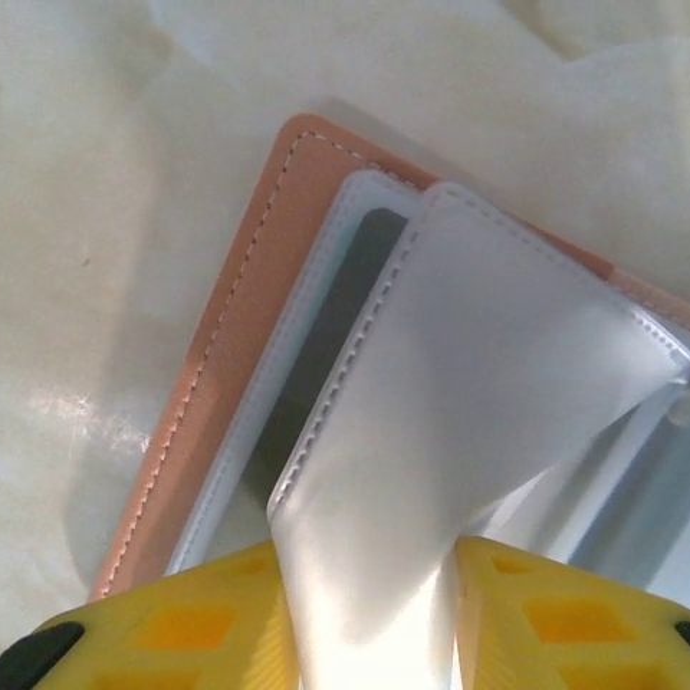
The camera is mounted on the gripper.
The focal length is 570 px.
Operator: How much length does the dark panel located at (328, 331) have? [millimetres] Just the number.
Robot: 54
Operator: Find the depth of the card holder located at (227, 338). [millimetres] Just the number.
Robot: 99
